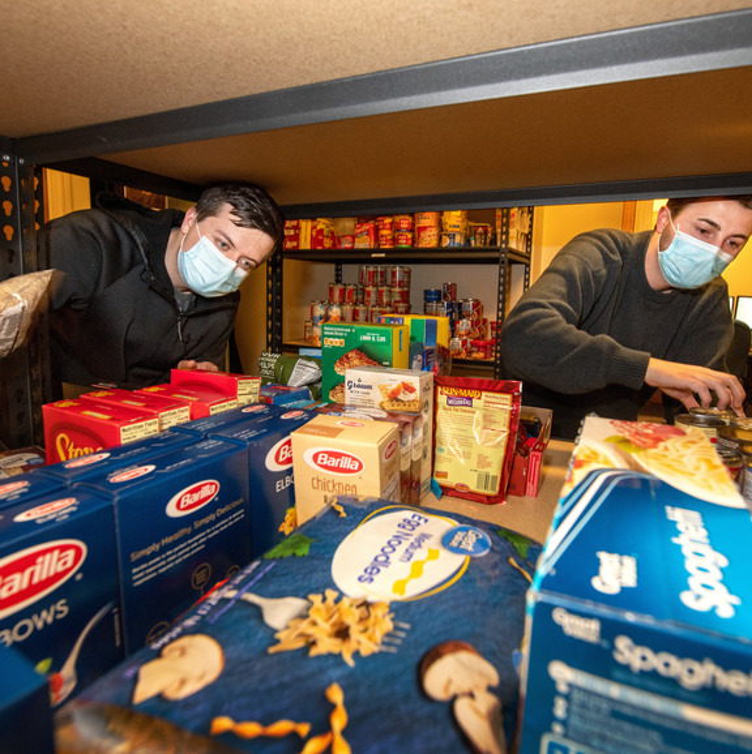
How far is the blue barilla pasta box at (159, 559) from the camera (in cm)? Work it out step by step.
Edge pixels: (114, 470), (156, 637)
Actual span ≈ 20.8 cm
Span in the image = √((156 − 114)² + (637 − 470)²) = 172 px
Focal length ≈ 490 px
Depth = focal length × actual span ÷ span in the image = 490 × 20.8 ÷ 172 = 59.3 cm
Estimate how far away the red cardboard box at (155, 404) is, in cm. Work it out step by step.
Edge pixels: (80, 397), (190, 418)
Actual span ≈ 19.9 cm
Span in the image = √((190 − 80)² + (418 − 397)²) = 112 px
Depth = focal length × actual span ÷ span in the image = 490 × 19.9 ÷ 112 = 87.1 cm
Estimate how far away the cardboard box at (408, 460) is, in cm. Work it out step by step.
Edge pixels: (324, 403), (418, 505)
Actual span ≈ 25.4 cm
Span in the image = √((418 − 324)² + (505 − 403)²) = 139 px
Depth = focal length × actual span ÷ span in the image = 490 × 25.4 ÷ 139 = 89.5 cm
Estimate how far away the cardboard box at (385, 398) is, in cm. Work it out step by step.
Edge pixels: (421, 370), (421, 494)
Actual span ≈ 24.8 cm
Span in the image = 494 − 370 = 124 px
Depth = focal length × actual span ÷ span in the image = 490 × 24.8 ÷ 124 = 98.0 cm
